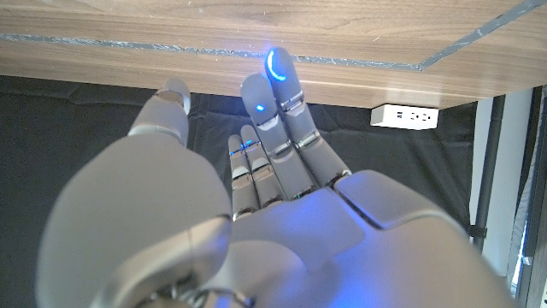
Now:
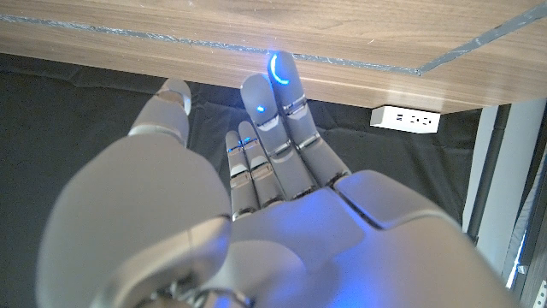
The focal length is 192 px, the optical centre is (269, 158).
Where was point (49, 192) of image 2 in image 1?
[47, 213]
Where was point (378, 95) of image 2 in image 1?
[378, 94]
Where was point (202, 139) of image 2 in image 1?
[205, 148]
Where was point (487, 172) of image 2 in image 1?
[489, 163]
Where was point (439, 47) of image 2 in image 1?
[442, 40]
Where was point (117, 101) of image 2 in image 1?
[117, 116]
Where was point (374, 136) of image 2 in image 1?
[375, 135]
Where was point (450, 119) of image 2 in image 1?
[449, 114]
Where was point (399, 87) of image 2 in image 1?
[399, 84]
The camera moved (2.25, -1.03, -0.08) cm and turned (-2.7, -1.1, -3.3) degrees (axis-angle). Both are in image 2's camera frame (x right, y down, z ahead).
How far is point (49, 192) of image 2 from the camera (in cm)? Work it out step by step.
Match in image 1: (47, 213)
Lens distortion: small
With the camera's turn undone = (47, 213) rotated by (2.7, 1.1, 3.3) degrees = (55, 190)
Disparity in x = 55 - 49 = 6 px, too small to triangulate
Estimated depth ≈ 60.7 cm
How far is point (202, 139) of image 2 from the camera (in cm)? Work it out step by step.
Match in image 1: (205, 148)
Lens distortion: small
With the camera's turn undone = (205, 148) rotated by (2.7, 1.1, 3.3) degrees = (210, 135)
Disparity in x = 210 - 202 = 8 px, too small to triangulate
Estimated depth ≈ 57.1 cm
